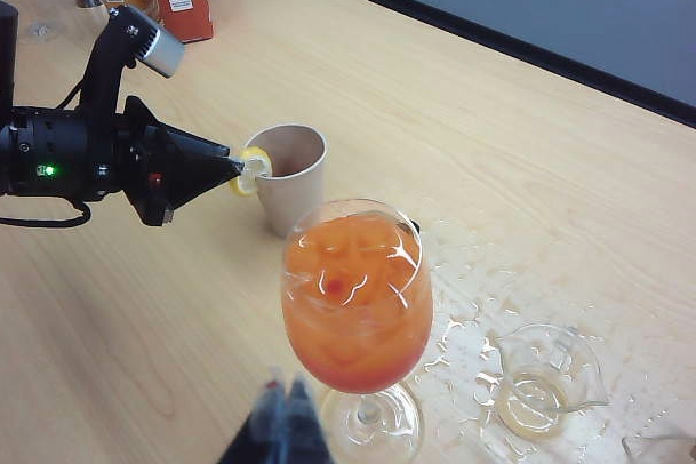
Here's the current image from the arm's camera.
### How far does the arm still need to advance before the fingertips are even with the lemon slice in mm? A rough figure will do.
319 mm

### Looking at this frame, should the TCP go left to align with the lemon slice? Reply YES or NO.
YES

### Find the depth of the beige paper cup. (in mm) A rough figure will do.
441 mm

